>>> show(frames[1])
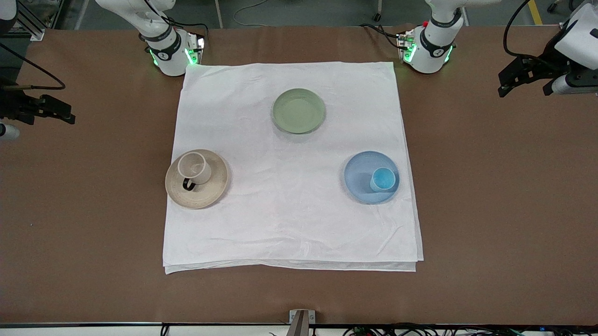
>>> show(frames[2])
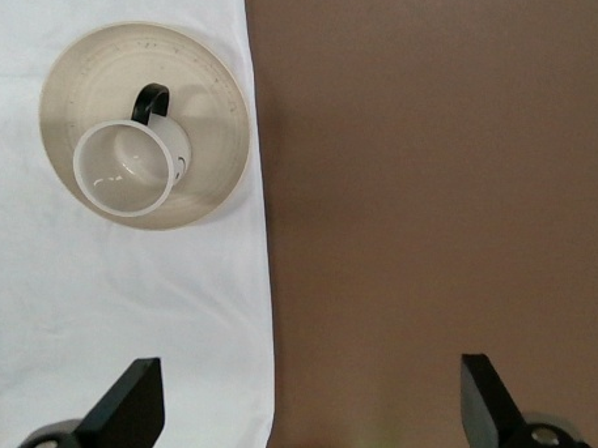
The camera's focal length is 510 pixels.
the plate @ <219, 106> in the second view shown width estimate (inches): 9.0
